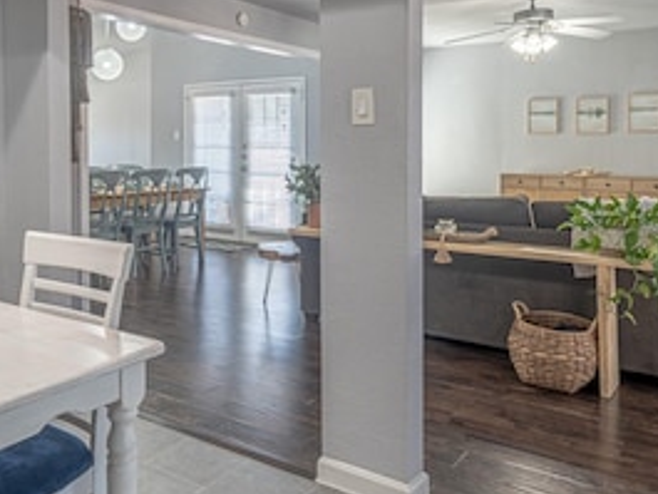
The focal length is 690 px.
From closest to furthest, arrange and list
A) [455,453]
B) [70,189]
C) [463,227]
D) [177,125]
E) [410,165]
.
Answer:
[410,165] < [455,453] < [70,189] < [463,227] < [177,125]

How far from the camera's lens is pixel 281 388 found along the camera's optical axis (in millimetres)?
3514

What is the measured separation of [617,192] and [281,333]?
3.86m

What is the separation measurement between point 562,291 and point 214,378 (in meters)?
1.88

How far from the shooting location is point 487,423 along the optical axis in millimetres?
3205

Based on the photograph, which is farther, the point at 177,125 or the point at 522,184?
the point at 177,125

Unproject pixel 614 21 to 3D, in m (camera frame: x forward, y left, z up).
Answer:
(6.13, -2.36, 1.94)

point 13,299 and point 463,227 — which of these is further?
point 463,227

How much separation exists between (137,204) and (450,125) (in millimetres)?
3635

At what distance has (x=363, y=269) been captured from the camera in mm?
2472

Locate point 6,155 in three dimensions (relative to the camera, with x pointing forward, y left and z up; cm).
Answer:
(352, 175, 50)

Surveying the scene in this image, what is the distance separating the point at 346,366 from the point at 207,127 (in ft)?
21.3

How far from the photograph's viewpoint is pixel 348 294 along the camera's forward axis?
99.0 inches

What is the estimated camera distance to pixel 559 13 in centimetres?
603

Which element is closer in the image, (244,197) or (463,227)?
(463,227)

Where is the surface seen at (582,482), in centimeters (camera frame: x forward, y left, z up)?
(271, -88, -83)

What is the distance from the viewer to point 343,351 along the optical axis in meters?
2.55

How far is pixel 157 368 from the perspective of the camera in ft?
12.2

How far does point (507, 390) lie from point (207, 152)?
582 centimetres

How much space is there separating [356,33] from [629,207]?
5.58 feet

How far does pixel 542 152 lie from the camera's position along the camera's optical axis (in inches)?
291

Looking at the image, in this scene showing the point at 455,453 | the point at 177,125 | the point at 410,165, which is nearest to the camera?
the point at 410,165

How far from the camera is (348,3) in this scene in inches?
94.4
